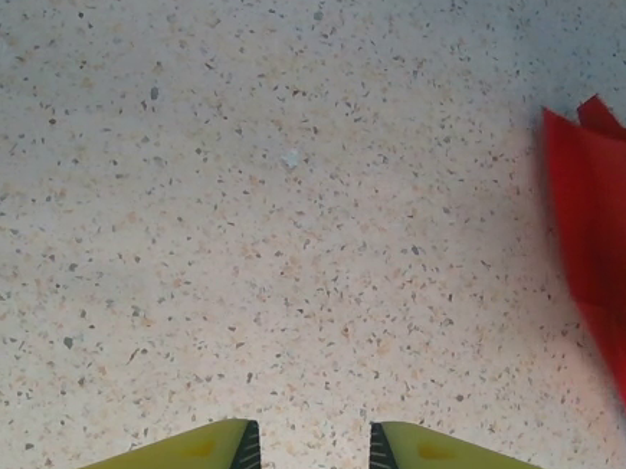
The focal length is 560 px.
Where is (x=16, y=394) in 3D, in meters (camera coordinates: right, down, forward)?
(-0.110, 0.060, 0.205)

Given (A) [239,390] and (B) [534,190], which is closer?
(A) [239,390]

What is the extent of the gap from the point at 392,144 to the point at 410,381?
112 mm

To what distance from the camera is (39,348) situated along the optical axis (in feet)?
0.686

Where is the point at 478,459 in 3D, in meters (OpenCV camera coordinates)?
(0.022, 0.030, 0.074)

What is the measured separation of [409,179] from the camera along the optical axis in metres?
0.269

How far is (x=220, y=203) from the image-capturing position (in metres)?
0.237

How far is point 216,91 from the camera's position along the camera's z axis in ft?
0.791

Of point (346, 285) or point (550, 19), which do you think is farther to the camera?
point (550, 19)

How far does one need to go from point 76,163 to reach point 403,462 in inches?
7.46

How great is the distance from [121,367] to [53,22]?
0.458ft

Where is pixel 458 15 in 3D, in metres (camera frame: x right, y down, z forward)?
(0.074, -0.112, 0.287)

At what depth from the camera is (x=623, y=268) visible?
29.6 centimetres

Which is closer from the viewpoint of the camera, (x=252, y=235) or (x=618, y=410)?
(x=252, y=235)

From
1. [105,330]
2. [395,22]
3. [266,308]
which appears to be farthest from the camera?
[395,22]

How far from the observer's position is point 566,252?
29.2cm

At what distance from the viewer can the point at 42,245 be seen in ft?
0.698

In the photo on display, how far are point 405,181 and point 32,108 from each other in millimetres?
163

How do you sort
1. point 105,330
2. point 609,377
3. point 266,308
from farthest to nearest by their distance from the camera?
1. point 609,377
2. point 266,308
3. point 105,330

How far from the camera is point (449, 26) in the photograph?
285 millimetres

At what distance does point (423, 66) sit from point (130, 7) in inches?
5.46

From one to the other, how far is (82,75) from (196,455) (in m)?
0.190

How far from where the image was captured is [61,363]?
21.1 centimetres
